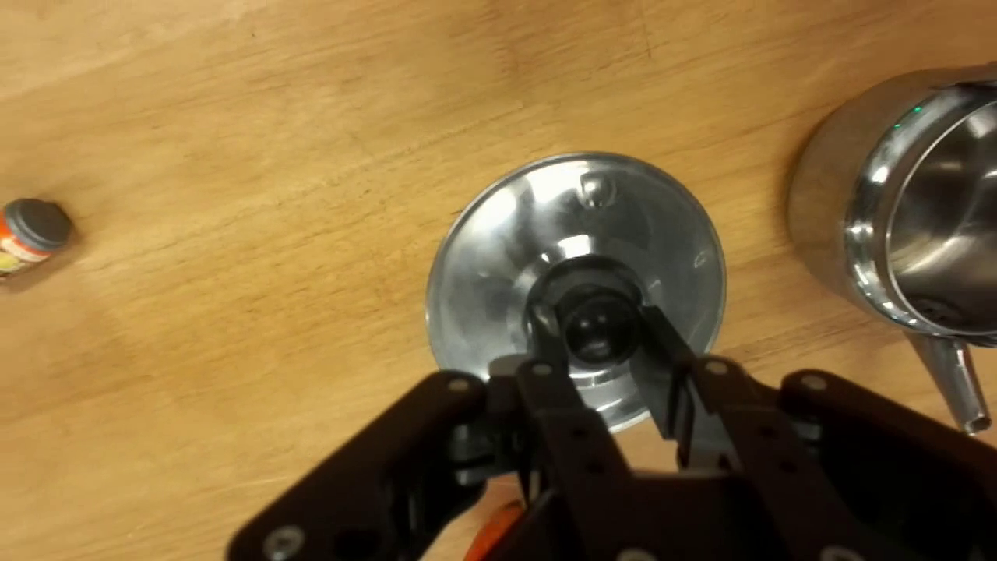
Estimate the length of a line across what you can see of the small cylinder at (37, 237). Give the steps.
True span ≈ 3.2 cm
Endpoints: (37, 199), (37, 262)
Apparent span = 262 - 199 = 63 px
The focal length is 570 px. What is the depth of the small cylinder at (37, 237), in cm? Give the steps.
Depth = focal length · true span / apparent span = 570 · 3.2 / 63 = 29.0 cm
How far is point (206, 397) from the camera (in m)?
0.327
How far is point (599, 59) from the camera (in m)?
0.268
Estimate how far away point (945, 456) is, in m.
0.098
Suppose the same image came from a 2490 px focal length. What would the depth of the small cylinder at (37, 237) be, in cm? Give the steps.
Depth = focal length · true span / apparent span = 2490 · 3.2 / 63 = 126.5 cm
